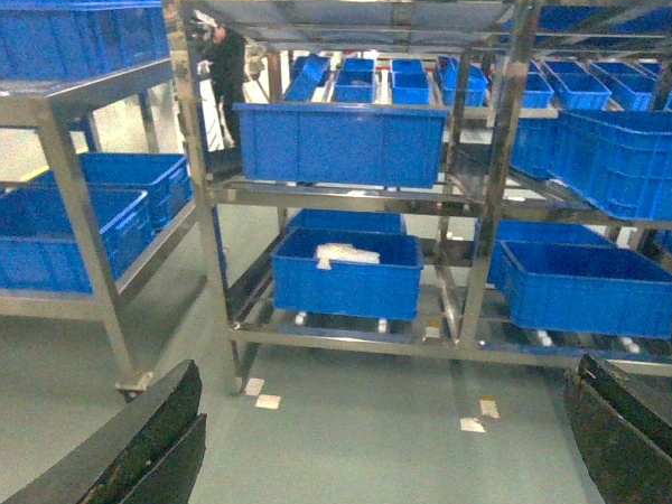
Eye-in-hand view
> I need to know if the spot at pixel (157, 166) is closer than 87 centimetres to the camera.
nope
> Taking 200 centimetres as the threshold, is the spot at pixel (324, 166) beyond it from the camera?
nope
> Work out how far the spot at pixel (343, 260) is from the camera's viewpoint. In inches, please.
I'd say 48.9 inches.
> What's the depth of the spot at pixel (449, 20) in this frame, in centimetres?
About 98.4 centimetres from the camera.
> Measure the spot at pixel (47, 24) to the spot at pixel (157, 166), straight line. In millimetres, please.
Roughly 603 millimetres.
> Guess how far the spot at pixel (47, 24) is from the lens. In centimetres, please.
The depth is 111.7 centimetres.
